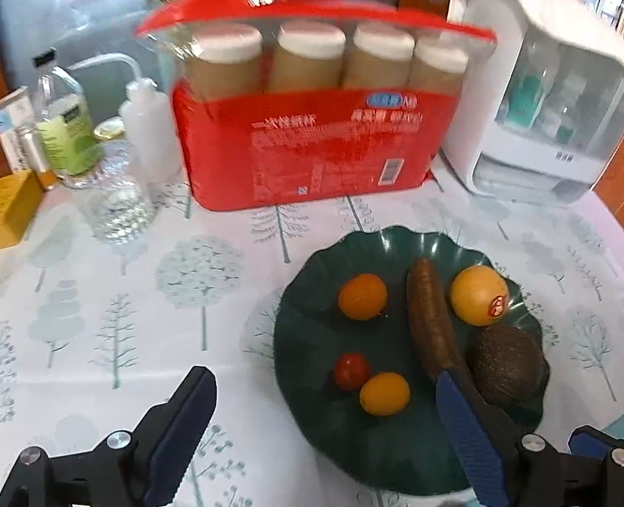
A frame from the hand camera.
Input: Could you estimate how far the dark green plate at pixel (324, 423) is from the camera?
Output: Somewhere near 21.4 centimeters.
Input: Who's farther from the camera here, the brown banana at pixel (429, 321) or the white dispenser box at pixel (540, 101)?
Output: The more distant is the white dispenser box.
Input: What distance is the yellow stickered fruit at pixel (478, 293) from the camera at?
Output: Maybe 26.0 centimeters.
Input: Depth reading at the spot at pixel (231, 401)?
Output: I'd say 23.6 centimeters.
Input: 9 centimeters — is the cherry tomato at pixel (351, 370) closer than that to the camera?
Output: No.
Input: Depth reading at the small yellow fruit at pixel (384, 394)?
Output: It's 21.6 centimeters away.
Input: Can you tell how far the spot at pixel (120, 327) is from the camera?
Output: Maybe 26.6 centimeters.
